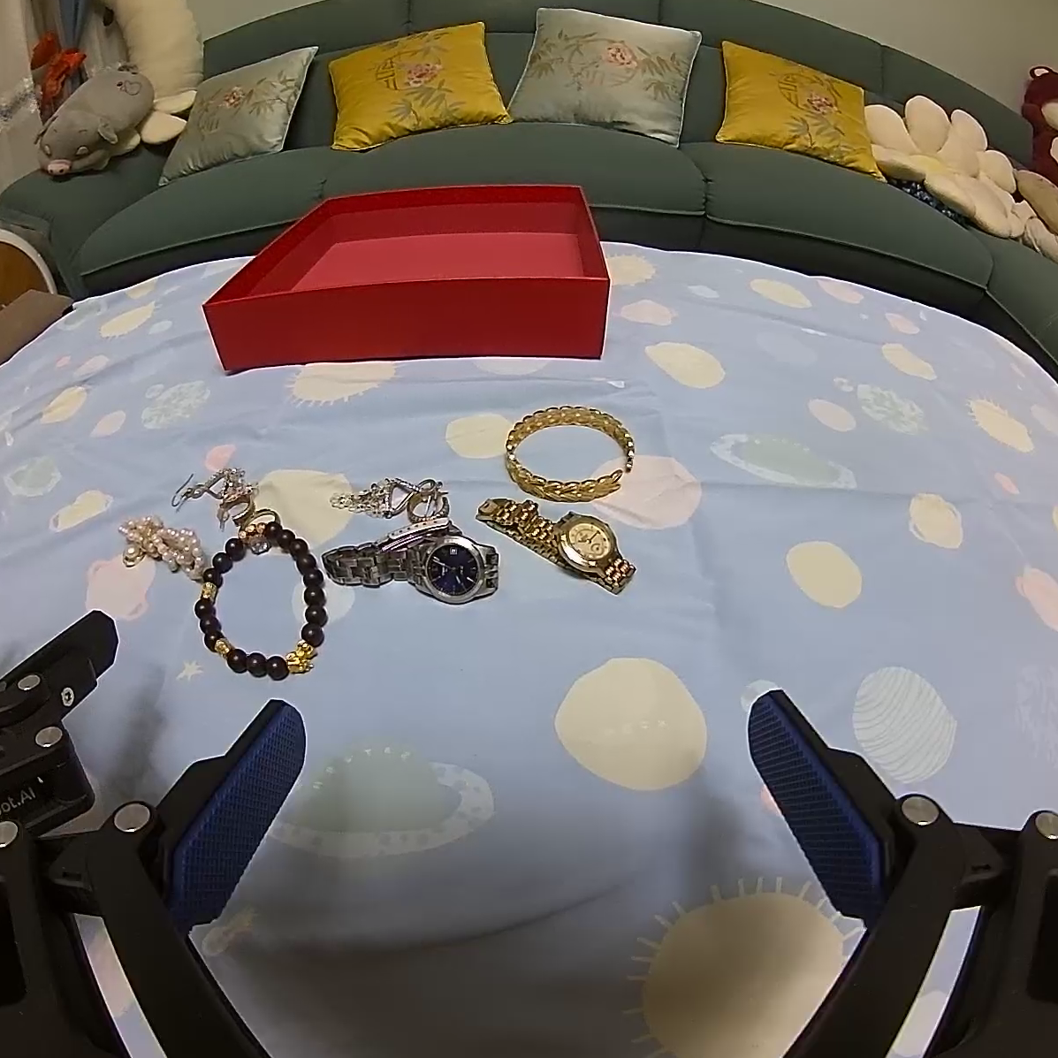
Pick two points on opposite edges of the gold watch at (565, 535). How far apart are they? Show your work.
Actual size ≈ 6.6 cm
Endpoints: (490, 499), (635, 570)
Apparent size = √((635 − 490)² + (570 − 499)²) = 161 px
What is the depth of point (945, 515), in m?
0.216
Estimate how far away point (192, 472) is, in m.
0.242
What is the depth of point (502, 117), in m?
1.003
